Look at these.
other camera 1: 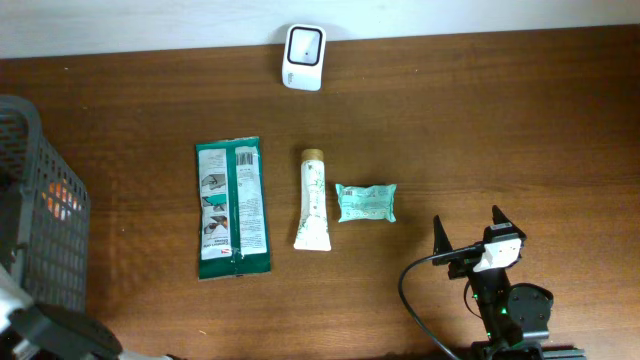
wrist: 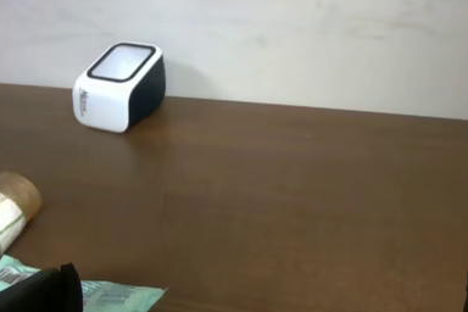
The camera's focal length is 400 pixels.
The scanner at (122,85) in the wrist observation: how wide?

125 millimetres

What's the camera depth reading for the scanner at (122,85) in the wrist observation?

516 millimetres

